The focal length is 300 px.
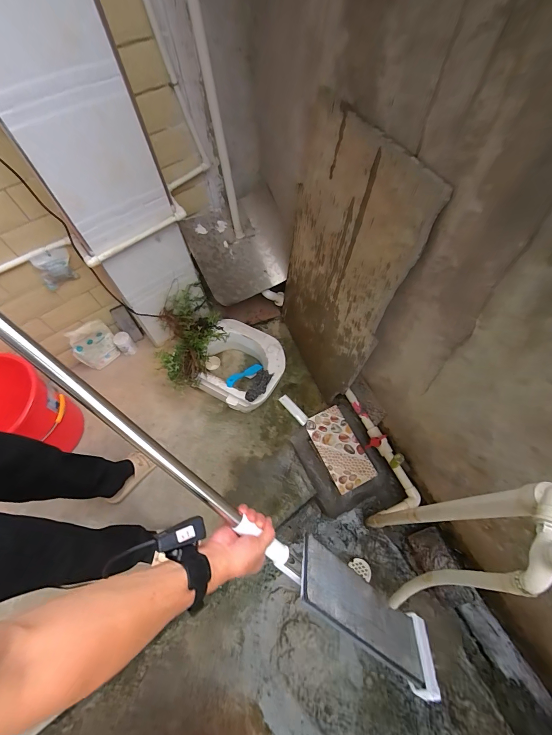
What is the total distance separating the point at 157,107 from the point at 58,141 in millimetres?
327

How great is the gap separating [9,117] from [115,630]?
100.3 centimetres

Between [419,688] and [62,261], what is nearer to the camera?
[419,688]

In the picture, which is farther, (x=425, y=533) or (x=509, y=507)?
(x=425, y=533)

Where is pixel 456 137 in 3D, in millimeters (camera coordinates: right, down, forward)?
(308, -394, 519)

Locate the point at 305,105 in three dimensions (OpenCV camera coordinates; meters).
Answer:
(0.080, -0.707, 0.816)

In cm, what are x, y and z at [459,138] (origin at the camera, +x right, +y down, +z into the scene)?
(31.3, -39.0, 51.6)

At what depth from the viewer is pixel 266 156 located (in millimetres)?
1183

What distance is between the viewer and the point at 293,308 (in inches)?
52.63

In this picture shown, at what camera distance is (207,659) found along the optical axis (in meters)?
0.96

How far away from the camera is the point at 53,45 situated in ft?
2.13

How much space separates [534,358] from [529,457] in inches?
9.22

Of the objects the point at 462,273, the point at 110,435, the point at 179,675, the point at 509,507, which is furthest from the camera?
the point at 110,435

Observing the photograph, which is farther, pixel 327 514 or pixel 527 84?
pixel 327 514

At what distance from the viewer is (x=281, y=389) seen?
1.33m

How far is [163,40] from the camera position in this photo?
2.868 ft

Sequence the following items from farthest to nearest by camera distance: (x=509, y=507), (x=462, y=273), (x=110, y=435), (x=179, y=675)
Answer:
1. (x=110, y=435)
2. (x=179, y=675)
3. (x=462, y=273)
4. (x=509, y=507)

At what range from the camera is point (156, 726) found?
885 millimetres

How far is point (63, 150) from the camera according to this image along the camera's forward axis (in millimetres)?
826

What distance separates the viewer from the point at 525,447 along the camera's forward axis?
612 mm

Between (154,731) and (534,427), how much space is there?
1.30 metres

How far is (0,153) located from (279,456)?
1.22 metres

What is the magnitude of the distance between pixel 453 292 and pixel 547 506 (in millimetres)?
418
